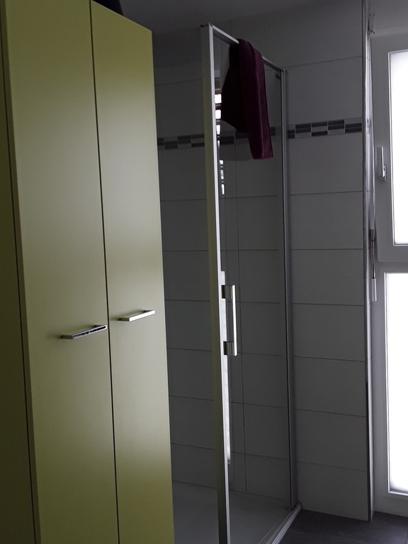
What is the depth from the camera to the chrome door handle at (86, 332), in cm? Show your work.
Edges: (59, 339), (107, 325)
Physical size across the line of sight ≈ 12.8 cm
Apparent size = √((107 - 59)² + (339 - 325)²) = 50 px
Focal length ≈ 570 px
Distance = focal length × physical size / apparent size = 570 × 12.8 / 50 = 145.9 cm
